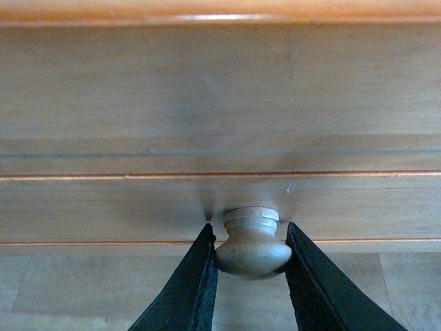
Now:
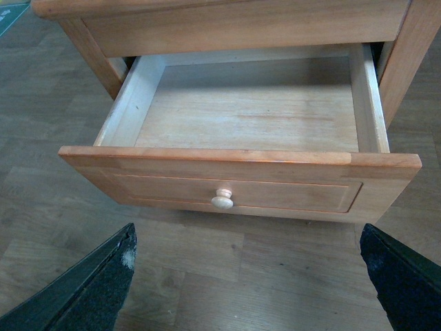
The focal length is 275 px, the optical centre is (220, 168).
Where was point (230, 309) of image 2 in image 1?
out of view
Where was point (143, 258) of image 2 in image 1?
out of view
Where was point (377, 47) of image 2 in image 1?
out of view
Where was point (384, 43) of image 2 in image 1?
out of view
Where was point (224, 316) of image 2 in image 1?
out of view
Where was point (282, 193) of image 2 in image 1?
out of view
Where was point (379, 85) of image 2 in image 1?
out of view
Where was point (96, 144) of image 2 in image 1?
out of view
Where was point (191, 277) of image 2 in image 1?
out of view
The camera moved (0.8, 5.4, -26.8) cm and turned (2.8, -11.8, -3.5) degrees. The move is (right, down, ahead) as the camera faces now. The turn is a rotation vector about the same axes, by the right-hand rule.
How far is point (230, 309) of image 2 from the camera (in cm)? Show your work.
Match in image 1: out of view, so can't triangulate
Estimated depth ≈ 56.4 cm
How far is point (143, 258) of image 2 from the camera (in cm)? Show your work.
Match in image 1: out of view, so can't triangulate
Estimated depth ≈ 65.1 cm
